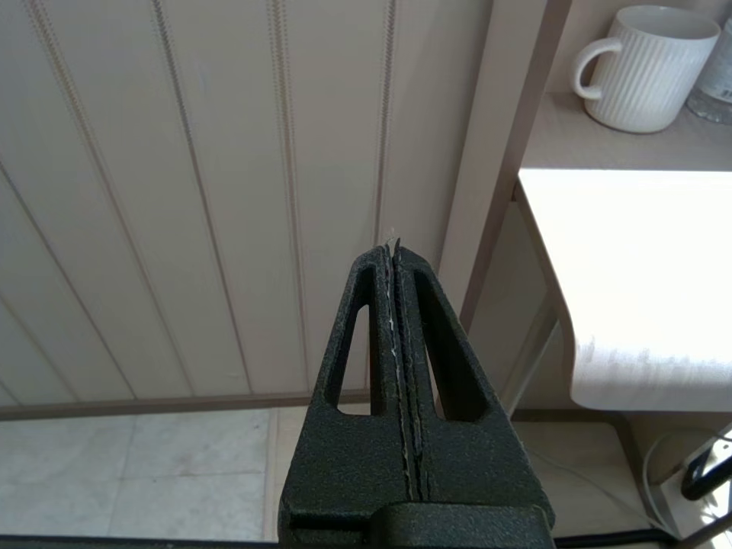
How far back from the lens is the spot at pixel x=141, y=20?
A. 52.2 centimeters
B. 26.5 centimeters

A. 52.2 centimeters

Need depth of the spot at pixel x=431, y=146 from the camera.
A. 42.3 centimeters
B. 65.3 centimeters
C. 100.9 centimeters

B. 65.3 centimeters

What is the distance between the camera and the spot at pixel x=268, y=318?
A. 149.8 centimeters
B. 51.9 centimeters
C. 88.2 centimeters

C. 88.2 centimeters

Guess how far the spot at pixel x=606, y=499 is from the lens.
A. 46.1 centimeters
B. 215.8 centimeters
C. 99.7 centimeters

C. 99.7 centimeters

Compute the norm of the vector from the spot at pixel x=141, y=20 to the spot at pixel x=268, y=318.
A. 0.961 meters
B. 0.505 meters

B. 0.505 meters

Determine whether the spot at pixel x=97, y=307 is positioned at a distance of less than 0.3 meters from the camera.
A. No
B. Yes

A. No

